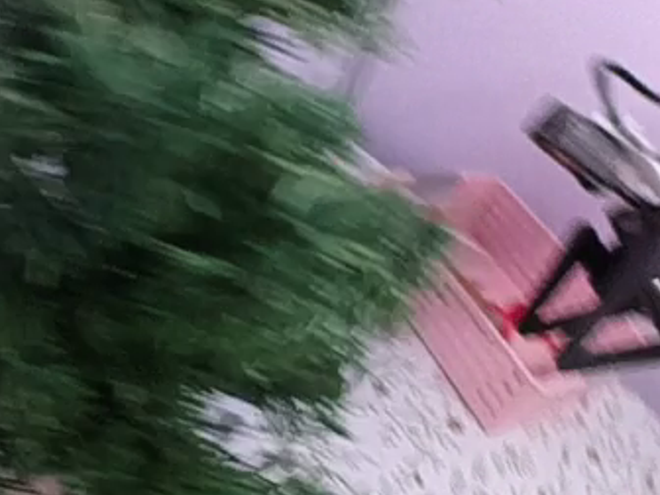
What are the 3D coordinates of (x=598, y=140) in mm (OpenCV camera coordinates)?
(143, -57, 335)

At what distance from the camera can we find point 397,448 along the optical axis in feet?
1.75

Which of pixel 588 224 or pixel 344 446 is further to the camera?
pixel 344 446

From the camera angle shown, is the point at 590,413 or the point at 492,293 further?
the point at 492,293

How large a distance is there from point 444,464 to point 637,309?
275 mm

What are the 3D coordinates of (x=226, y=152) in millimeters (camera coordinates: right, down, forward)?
(-23, -22, 151)

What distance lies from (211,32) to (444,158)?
0.78 meters

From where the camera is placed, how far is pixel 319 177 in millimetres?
162

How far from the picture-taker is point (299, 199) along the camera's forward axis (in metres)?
0.16

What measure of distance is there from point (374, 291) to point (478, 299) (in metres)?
0.57

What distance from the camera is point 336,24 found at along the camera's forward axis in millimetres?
175

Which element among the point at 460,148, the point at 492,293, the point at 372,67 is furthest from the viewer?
the point at 372,67

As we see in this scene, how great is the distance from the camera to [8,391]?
0.513ft

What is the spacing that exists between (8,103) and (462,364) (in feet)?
1.67

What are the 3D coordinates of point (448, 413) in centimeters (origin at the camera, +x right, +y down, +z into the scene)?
(10.9, 14.8, 58.6)

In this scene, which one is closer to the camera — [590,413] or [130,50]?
[130,50]

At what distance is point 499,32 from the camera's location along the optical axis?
0.80m

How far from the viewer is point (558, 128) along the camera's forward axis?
1.107 feet

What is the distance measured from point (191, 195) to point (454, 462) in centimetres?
45.8

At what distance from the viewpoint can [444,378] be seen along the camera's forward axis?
0.62m

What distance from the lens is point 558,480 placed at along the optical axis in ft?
1.87

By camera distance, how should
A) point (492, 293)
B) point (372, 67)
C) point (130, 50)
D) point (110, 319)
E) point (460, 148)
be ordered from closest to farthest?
point (130, 50)
point (110, 319)
point (492, 293)
point (460, 148)
point (372, 67)
